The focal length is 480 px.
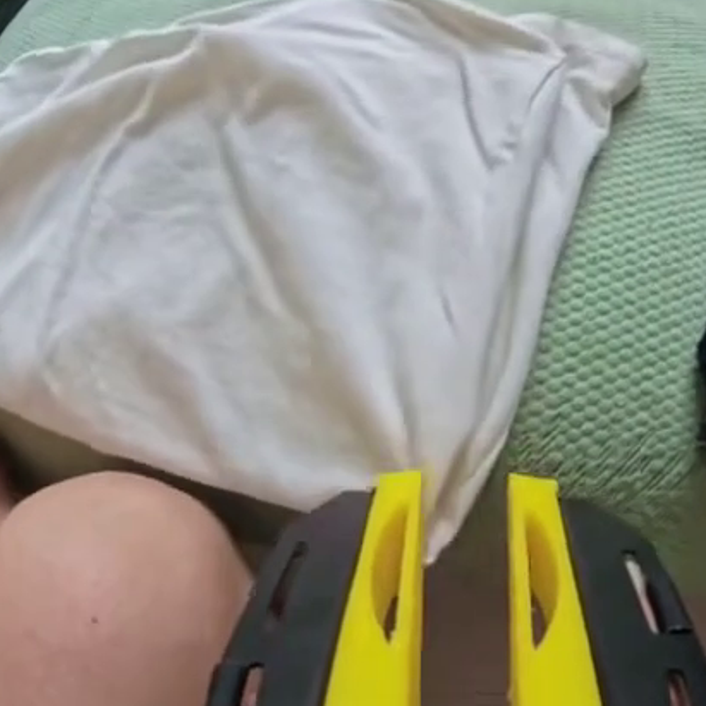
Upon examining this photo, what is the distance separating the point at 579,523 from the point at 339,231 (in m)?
0.179

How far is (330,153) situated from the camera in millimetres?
246

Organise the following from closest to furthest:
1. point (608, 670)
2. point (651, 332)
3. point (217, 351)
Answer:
point (608, 670)
point (651, 332)
point (217, 351)

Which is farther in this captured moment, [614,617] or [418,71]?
[418,71]

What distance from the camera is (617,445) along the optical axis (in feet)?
0.616

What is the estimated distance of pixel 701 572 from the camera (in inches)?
7.45

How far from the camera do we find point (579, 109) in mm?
235

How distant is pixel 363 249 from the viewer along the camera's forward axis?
0.737 feet

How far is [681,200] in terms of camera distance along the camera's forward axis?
8.32 inches

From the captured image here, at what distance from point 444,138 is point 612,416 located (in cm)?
16.1

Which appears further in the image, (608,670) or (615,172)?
(615,172)

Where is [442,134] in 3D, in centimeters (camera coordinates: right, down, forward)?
(3.9, -11.3, 23.9)

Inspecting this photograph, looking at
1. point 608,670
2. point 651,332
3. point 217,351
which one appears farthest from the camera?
point 217,351

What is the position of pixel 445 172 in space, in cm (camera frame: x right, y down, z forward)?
(4.1, -8.9, 23.1)

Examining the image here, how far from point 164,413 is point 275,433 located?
0.057m

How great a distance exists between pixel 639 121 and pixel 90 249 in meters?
0.305

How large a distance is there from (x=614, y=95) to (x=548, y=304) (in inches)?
5.74

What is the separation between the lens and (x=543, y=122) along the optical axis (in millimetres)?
234

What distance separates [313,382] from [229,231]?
9.0 cm

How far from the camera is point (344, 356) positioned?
0.700 feet

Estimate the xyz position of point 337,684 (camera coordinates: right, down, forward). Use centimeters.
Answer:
(-0.5, 4.9, 6.1)

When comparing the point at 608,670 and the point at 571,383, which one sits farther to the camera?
the point at 571,383

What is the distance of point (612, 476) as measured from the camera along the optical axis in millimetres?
188
